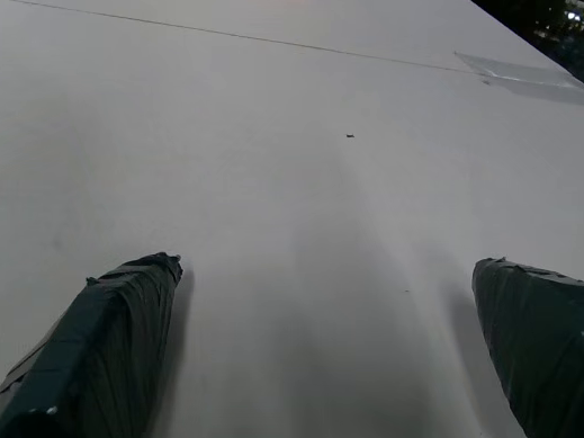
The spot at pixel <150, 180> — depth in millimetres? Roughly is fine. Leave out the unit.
139
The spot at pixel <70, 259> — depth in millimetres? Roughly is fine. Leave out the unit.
110
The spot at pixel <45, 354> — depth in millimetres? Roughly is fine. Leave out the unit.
59
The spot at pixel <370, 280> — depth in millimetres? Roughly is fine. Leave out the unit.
124
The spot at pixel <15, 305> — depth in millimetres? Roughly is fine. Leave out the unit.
96
